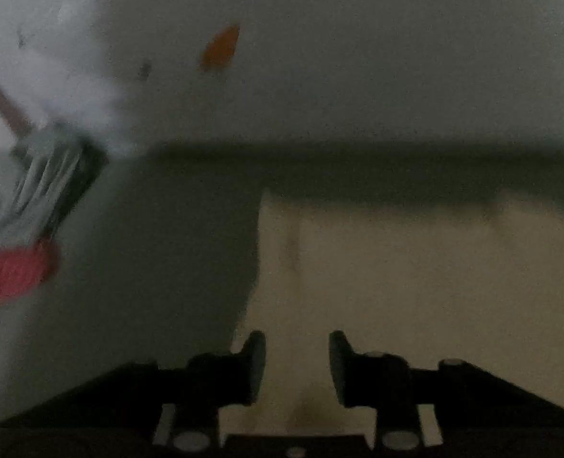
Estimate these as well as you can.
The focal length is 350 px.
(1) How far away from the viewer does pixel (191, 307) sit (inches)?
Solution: 11.9in
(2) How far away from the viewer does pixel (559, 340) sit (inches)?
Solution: 6.7in
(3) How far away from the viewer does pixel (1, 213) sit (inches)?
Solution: 18.5in
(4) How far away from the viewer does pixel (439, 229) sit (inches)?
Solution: 10.7in
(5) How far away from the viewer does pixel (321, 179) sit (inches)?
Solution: 14.6in
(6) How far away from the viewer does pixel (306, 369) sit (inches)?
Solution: 8.9in
